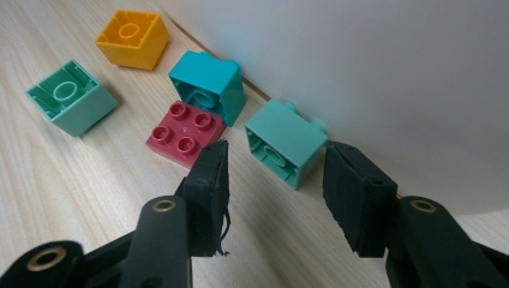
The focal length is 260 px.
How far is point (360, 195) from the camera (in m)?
0.07
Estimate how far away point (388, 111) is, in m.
0.08
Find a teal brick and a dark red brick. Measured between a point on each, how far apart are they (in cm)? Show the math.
Teal brick: pixel (208, 84), depth ≈ 12.6 cm
Dark red brick: pixel (185, 133), depth ≈ 14.0 cm
Gap in the image plane ≈ 2.7 cm
Depth gap = 14.0 − 12.6 = 1.4 cm
Total distance = √(gap in the image plane² + depth gap²) = √(2.7² + 1.4²) = 3.0 cm
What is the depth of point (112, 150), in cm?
15.0
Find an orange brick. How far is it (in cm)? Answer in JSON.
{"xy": [132, 36], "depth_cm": 16.1}
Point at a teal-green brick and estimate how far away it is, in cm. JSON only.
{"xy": [285, 144], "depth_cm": 10.8}
